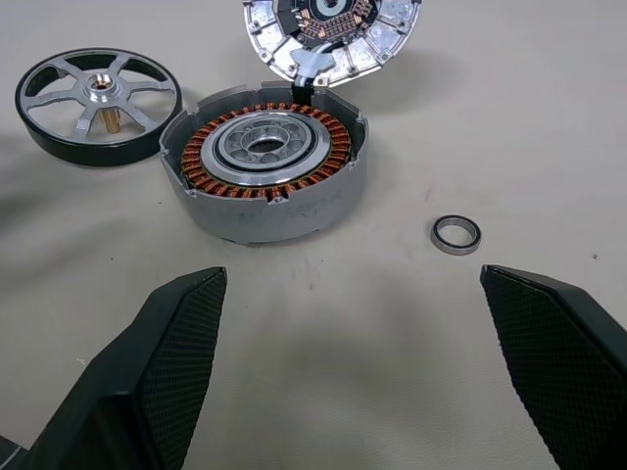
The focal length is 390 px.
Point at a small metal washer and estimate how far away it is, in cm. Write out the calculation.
Position in the image: (458, 250)
Endpoints: (431, 235), (481, 235)
Apparent size = 481 - 431 = 50 px
Actual size ~ 2.1 cm
Distance from the camera = focal length * actual size / apparent size = 390 * 2.1 / 50 = 16.4 cm
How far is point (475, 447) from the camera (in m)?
0.11
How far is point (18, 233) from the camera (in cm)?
18.2
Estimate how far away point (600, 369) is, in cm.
6.1
